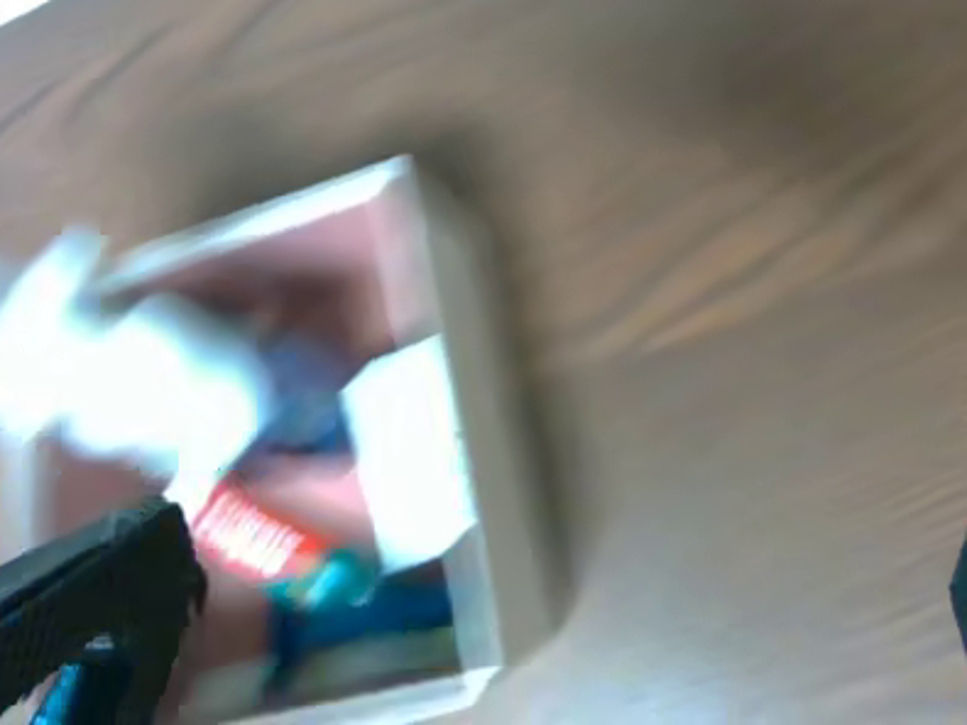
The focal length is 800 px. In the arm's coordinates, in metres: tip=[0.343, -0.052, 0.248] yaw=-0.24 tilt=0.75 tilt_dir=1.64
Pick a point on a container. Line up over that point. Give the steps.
Container: at (478, 407)
Spot straight below the gripper: (735, 528)
Gap right in the picture ≈ -0.093 m
Gap up in the picture ≈ 0.045 m
Picture right, in the arm's axes = (cos(yaw), sin(yaw)) = (cos(-0.24), sin(-0.24)) = (0.971, -0.238)
Picture up, in the arm's axes = (-sin(yaw), cos(yaw)) = (0.238, 0.971)
Move = gap right · picture right + gap up · picture up = -0.093 · (0.971, -0.238) + 0.045 · (0.238, 0.971) = (-0.080, 0.066) m
New position = tip + move = (0.343, -0.052) + (-0.080, 0.066) = (0.263, 0.014) m
Distance to move = √((-0.080)² + 0.066²) = 0.104 m
Already lined up (within 0.02 m)? 0.104 ≥ 0.02, so no
